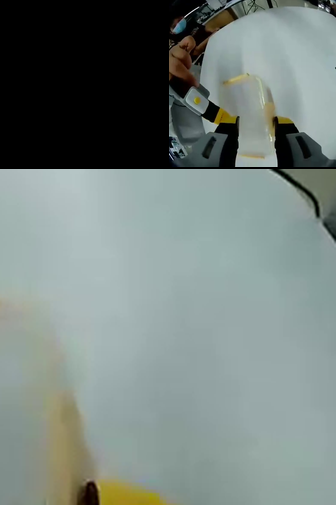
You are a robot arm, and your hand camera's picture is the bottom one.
### How far does the long white table @ (160, 284) lie from the point of view of this shot in centimetres? Digits only.
24.4

### How far off is the spot at pixel (120, 255) from whoever took this picture in centimetres? Digits only.
25.5

### I need the actual distance from the long white table @ (160, 284) to the spot at pixel (270, 173), not the on-screen one. (in centimetres) Digits only.
17.2

### At what distance from the camera does the spot at pixel (96, 211) appear in centimetres? Digits only.
27.8

### Say which is nearer to the lens: the spot at pixel (11, 386) or the spot at pixel (270, 173).
spot at pixel (11, 386)

